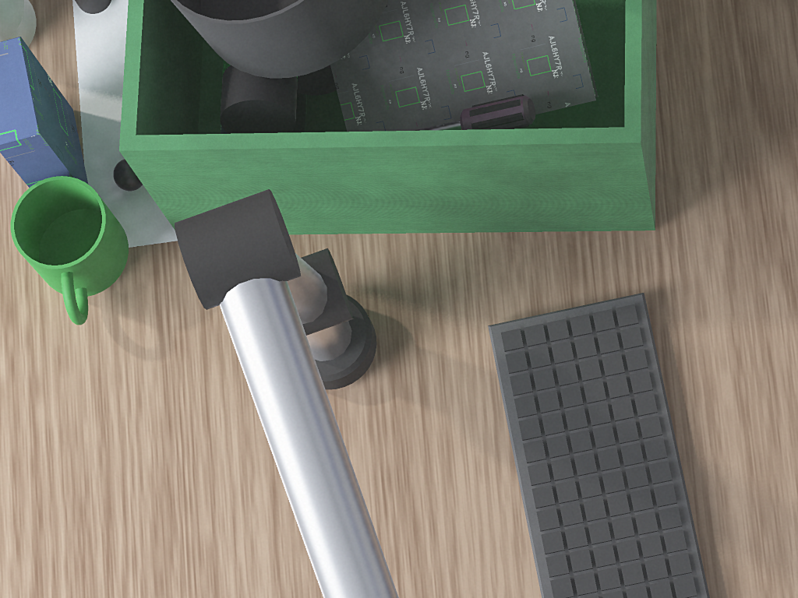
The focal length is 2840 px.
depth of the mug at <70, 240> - 240 centimeters
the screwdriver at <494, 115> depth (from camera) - 225 centimeters
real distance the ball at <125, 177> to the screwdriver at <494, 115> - 34 centimeters
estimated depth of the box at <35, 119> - 225 centimeters
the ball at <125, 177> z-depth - 238 centimeters
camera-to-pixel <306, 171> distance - 221 centimeters
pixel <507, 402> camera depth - 230 centimeters
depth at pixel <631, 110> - 213 centimeters
